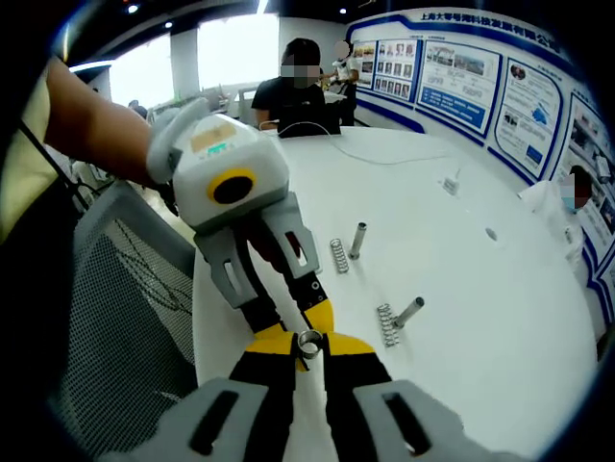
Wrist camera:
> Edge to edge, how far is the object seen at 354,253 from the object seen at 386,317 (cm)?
8
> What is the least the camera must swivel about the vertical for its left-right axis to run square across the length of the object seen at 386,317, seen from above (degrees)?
7
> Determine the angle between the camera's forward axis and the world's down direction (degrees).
46
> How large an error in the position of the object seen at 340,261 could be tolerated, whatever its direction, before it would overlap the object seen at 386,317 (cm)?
7
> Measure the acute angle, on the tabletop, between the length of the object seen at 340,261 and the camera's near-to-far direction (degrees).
12
